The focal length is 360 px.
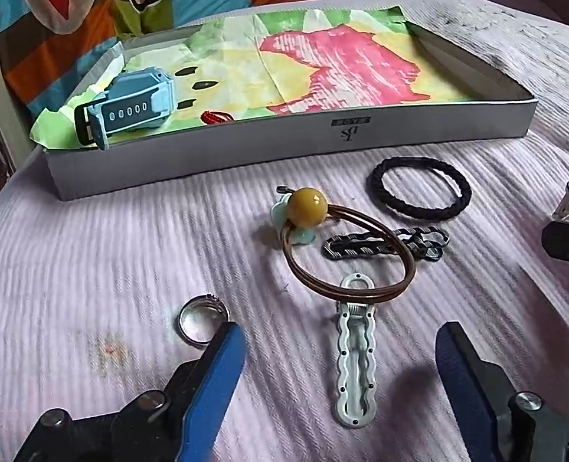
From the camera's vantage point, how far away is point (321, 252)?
159mm

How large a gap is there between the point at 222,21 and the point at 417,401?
395mm

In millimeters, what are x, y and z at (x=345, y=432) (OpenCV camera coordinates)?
(17, 63, 100)

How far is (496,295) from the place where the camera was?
0.14 m

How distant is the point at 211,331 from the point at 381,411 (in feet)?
0.22

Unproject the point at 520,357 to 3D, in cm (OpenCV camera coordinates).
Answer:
(9.2, 5.1, 11.4)

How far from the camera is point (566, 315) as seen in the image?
0.411 feet

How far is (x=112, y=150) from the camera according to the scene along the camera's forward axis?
174 mm

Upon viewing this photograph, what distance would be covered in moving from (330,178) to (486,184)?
9.5cm

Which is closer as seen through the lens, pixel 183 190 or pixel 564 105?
pixel 183 190

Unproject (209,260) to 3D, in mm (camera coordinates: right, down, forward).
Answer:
(-33, 13, 159)

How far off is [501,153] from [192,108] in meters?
0.23

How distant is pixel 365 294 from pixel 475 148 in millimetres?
156

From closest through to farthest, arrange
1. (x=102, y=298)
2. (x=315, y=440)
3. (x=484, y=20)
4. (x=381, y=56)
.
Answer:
(x=315, y=440), (x=102, y=298), (x=381, y=56), (x=484, y=20)

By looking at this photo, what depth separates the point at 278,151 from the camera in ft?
0.67

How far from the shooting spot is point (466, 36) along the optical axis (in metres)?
0.37

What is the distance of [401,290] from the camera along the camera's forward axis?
126 millimetres

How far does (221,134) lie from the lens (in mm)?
184

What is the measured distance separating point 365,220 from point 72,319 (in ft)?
0.44

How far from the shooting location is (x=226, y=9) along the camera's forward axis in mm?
1037

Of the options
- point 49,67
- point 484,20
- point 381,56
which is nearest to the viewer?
point 381,56

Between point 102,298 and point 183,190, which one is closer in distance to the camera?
point 102,298

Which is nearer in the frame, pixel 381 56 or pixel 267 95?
pixel 267 95
